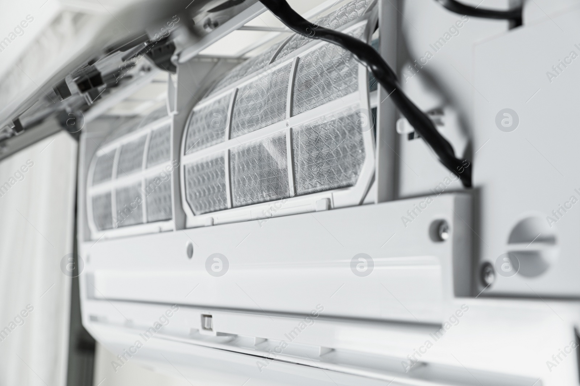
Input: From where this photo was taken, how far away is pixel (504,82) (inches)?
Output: 26.3
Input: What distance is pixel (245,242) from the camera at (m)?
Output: 0.895
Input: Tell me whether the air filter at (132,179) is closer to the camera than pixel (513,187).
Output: Nope.
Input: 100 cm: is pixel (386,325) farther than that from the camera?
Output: Nope.
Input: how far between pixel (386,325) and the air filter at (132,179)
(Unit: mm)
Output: 568
